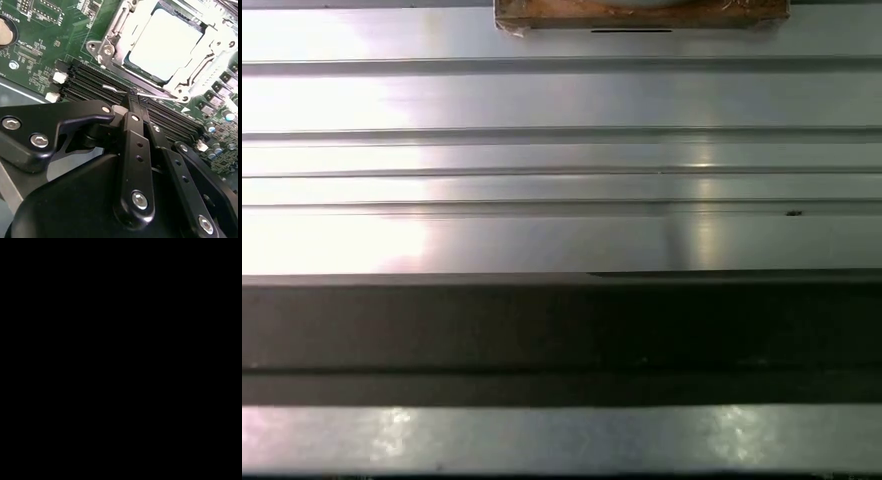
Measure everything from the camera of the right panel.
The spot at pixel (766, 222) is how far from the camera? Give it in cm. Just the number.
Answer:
22.2
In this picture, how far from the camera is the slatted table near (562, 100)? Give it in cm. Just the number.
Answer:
21.9
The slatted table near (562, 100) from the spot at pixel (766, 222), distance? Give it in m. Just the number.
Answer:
0.133
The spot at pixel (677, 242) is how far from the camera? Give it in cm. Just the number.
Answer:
22.3
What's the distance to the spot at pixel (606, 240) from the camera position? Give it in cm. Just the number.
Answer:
22.4
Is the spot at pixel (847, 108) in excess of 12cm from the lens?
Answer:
Yes.
